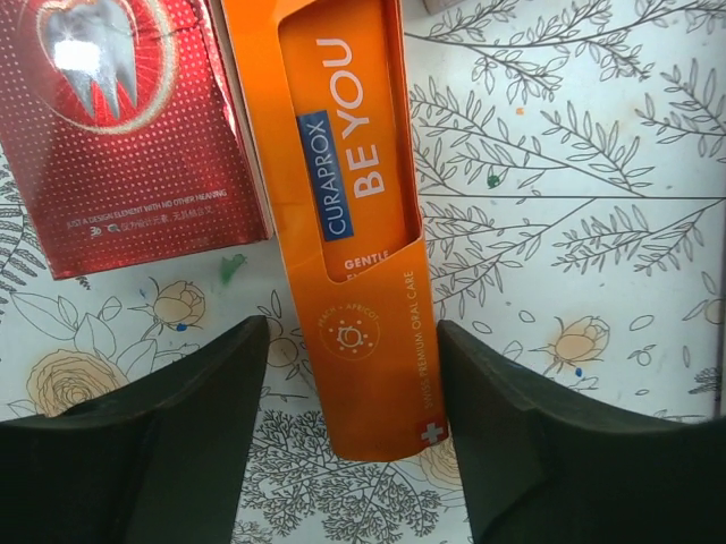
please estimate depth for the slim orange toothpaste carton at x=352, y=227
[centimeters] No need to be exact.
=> Approximately 11 centimeters.
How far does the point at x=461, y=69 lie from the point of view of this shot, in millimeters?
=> Approximately 131 millimeters.
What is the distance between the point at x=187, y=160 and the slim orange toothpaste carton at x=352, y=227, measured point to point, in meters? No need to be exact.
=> Approximately 0.04 meters.
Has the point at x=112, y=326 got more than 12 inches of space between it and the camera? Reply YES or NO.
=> NO.
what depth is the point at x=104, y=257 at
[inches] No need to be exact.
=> Approximately 4 inches.
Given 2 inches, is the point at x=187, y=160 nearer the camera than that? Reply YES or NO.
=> NO.
